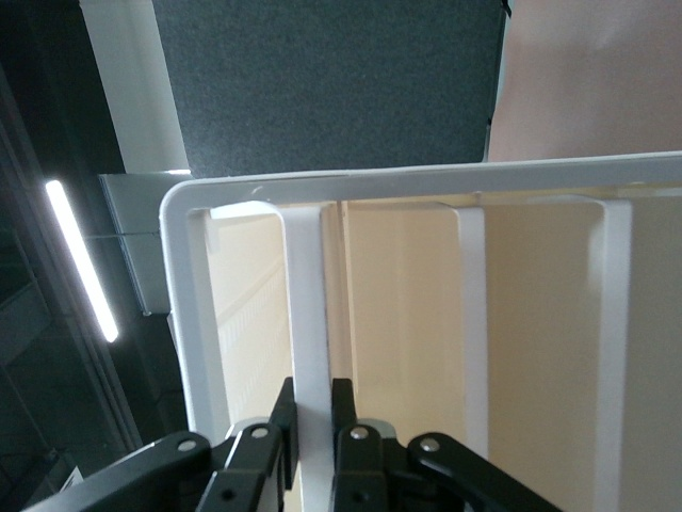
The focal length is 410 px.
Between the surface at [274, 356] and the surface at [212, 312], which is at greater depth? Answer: the surface at [274, 356]
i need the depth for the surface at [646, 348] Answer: roughly 0.205 meters
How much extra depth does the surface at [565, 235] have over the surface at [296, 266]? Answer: roughly 0.057 meters
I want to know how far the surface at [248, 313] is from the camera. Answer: roughly 0.227 meters
